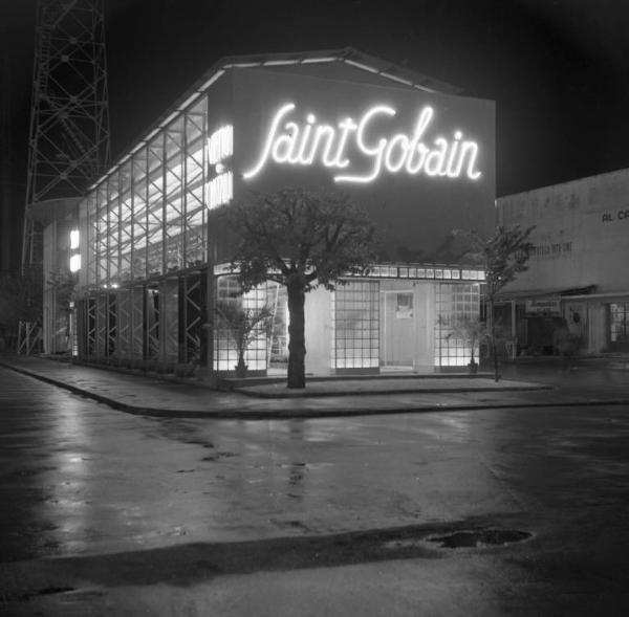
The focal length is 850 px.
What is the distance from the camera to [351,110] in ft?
103

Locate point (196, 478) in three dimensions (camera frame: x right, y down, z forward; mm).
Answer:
(-1546, 2227, 11172)

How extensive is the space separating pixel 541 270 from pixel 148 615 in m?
49.0

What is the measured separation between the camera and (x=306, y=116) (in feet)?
99.3

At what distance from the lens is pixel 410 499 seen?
9.75 metres

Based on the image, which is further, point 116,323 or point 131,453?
point 116,323

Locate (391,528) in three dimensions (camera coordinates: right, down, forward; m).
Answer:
(0.75, 2.15, 8.33)

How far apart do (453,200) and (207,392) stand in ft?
43.4

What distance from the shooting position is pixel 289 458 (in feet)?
42.6

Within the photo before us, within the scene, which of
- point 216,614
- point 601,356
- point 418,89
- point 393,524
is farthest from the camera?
point 601,356

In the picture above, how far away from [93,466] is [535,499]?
20.3 ft

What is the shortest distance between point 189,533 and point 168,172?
31.0 metres

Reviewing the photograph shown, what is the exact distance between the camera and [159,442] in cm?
1491

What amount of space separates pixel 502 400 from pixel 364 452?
10.2m

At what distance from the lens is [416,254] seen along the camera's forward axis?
32.1 meters

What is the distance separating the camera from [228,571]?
269 inches

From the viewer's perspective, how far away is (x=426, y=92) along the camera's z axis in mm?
33094

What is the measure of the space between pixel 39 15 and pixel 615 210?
134ft

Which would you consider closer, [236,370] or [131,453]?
[131,453]

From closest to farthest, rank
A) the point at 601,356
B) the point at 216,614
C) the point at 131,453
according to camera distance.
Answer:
the point at 216,614 → the point at 131,453 → the point at 601,356

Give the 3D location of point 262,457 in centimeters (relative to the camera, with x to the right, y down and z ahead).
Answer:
(-80, 229, 1310)

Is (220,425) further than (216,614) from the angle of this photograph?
Yes

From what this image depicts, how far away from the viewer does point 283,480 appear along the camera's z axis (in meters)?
11.0
